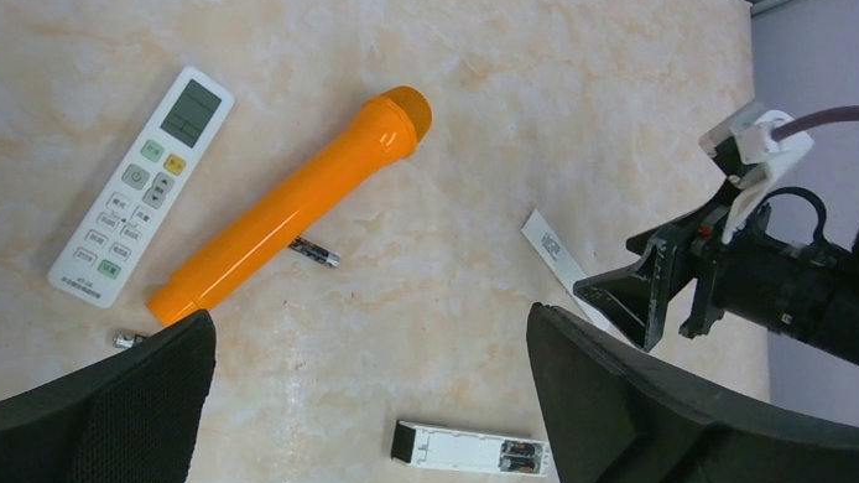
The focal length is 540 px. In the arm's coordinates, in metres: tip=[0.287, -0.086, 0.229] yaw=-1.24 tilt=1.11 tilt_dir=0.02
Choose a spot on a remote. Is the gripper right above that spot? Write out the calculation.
Remote: at (94, 265)
Going straight down, the gripper lands at: (195, 325)
Error right in the picture ≈ -0.059 m
Error up in the picture ≈ 0.031 m
Picture right, in the arm's axes = (cos(yaw), sin(yaw)) = (cos(-1.24), sin(-1.24)) = (0.325, -0.946)
Picture up, in the arm's axes = (-sin(yaw), cos(yaw)) = (0.946, 0.325)
Move = error right × picture right + error up × picture up = -0.059 × (0.325, -0.946) + 0.031 × (0.946, 0.325) = (0.010, 0.066) m
Goal = tip + move = (0.287, -0.086) + (0.010, 0.066) = (0.297, -0.020) m
Length of the move = √(0.010² + 0.066²) = 0.067 m
Lined up (within 0.02 m)? 0.067 ≥ 0.02, so no
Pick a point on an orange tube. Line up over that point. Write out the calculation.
Orange tube: at (386, 131)
Going straight down, the gripper lands at: (195, 325)
Error right in the picture ≈ 0.108 m
Error up in the picture ≈ 0.131 m
Picture right, in the arm's axes = (cos(yaw), sin(yaw)) = (cos(-1.24), sin(-1.24)) = (0.325, -0.946)
Picture up, in the arm's axes = (-sin(yaw), cos(yaw)) = (0.946, 0.325)
Move = error right × picture right + error up × picture up = 0.108 × (0.325, -0.946) + 0.131 × (0.946, 0.325) = (0.159, -0.060) m
Goal = tip + move = (0.287, -0.086) + (0.159, -0.060) = (0.446, -0.146) m
Length of the move = √(0.159² + (-0.060)²) = 0.170 m
Lined up already (within 0.02 m)? 0.170 ≥ 0.02, so no
